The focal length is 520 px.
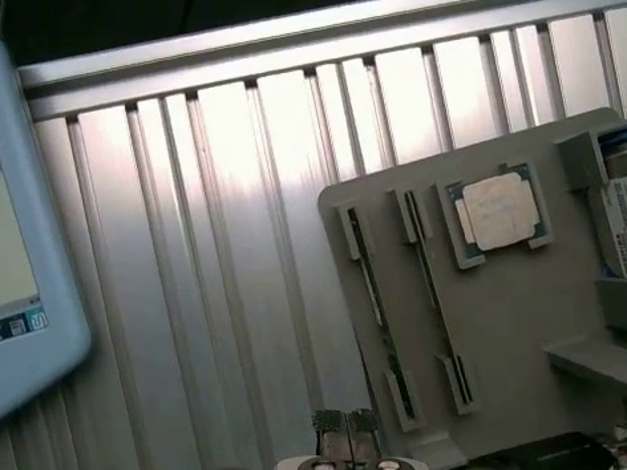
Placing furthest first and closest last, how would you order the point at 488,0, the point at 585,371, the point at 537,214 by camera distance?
the point at 488,0, the point at 537,214, the point at 585,371

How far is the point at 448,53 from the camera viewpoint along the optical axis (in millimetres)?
352

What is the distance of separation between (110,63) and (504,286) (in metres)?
0.29

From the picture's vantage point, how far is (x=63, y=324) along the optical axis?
11.92 inches

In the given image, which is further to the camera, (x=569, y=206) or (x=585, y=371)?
(x=569, y=206)

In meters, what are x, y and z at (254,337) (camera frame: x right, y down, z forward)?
(-0.038, 0.067, 0.339)

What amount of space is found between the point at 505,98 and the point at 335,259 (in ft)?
0.51

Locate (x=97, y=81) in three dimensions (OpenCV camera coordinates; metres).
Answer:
(-0.141, -0.100, 0.344)

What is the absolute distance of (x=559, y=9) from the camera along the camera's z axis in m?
0.35

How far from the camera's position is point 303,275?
1.120 feet

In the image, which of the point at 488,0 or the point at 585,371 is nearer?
the point at 585,371

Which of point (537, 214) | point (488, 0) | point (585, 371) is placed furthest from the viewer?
point (488, 0)

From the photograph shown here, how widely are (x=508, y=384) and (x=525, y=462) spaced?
5.6cm

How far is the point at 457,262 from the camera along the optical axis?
0.33 meters

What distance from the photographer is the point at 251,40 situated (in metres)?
0.35

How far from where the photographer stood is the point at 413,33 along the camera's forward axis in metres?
0.35

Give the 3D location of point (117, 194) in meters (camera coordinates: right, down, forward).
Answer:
(-0.127, -0.026, 0.341)

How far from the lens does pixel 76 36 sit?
116.5cm

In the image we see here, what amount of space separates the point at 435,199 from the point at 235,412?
18.9 cm

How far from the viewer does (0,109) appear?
31.0cm

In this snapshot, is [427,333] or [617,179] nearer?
[617,179]

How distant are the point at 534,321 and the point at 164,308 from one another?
0.24m

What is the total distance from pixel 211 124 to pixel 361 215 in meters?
0.12
